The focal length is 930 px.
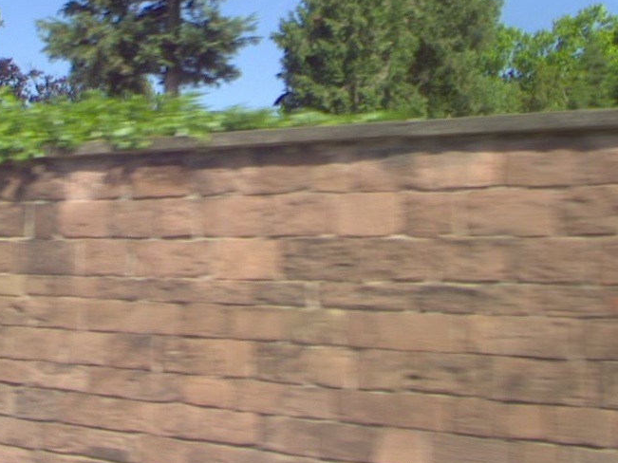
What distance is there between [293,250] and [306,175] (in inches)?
13.9

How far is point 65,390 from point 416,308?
2.01 metres

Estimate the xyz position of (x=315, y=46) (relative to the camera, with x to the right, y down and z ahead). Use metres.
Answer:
(0.09, -4.34, 23.37)

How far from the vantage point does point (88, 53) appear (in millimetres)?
11588

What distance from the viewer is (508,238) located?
436 cm

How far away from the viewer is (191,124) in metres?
5.14

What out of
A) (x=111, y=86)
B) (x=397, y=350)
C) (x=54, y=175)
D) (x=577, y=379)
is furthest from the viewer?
(x=111, y=86)

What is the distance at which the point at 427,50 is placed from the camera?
84.6ft

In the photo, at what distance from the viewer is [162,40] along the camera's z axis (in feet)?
37.9

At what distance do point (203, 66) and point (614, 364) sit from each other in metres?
8.68

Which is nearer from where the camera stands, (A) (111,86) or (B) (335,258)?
(B) (335,258)

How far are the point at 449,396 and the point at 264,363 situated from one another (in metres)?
0.91

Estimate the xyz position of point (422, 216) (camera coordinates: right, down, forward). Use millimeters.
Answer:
(503, -66, 4506)

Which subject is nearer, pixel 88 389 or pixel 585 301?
pixel 585 301

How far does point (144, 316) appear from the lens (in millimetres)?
4990

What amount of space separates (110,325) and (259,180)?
1147mm

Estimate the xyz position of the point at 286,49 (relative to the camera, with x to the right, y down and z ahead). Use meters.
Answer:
(-0.59, -4.01, 21.83)

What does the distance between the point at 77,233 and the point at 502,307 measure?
7.51ft

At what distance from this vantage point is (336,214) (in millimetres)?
4642

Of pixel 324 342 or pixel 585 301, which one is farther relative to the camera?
pixel 324 342

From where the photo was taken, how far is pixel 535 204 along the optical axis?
14.2ft

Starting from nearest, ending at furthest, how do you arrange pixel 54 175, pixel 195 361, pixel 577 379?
1. pixel 577 379
2. pixel 195 361
3. pixel 54 175

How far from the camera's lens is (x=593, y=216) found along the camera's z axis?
14.0 feet
